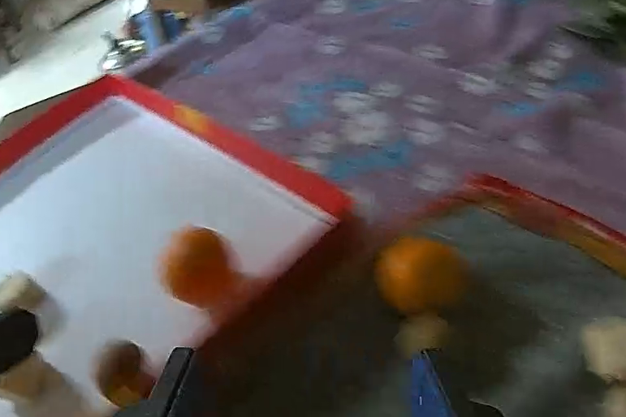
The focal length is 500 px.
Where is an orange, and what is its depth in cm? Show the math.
Pixel: (418, 272)
Opposite edges: (376, 275), (467, 275)
Size in pixels = 467 - 376 = 91 px
Actual size ≈ 3.7 cm
Distance from the camera = focal length * actual size / size in pixels = 500 * 3.7 / 91 = 20.3 cm
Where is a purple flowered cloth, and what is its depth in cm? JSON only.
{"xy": [400, 84], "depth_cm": 32.8}
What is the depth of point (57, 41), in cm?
251.5
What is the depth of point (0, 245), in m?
0.283
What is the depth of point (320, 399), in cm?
19.0
